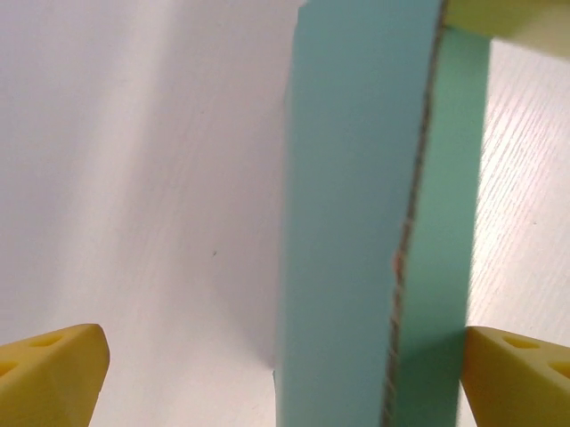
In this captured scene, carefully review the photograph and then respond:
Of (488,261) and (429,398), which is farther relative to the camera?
(488,261)

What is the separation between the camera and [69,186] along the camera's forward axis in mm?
189

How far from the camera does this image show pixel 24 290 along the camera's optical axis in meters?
0.195

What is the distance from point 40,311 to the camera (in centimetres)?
19.6

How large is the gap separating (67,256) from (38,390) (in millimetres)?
144

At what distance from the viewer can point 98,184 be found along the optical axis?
18.9 cm

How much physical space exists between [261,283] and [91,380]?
112 millimetres

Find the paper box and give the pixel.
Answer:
[347,222]

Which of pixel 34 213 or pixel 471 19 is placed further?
pixel 34 213

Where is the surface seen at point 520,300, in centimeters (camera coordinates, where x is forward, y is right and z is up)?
(19.0, 13.1, -4.8)

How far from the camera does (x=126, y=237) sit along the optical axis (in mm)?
191

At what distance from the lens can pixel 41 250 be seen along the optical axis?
0.633 ft

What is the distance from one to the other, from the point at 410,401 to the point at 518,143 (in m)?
0.158

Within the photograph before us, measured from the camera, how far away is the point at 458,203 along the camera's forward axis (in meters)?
0.084

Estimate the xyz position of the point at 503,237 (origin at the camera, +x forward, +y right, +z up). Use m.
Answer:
(0.187, 0.120, -0.013)

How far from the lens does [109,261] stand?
19.3 centimetres

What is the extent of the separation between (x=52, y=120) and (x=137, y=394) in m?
0.160

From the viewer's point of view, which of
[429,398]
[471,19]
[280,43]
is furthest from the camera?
[280,43]
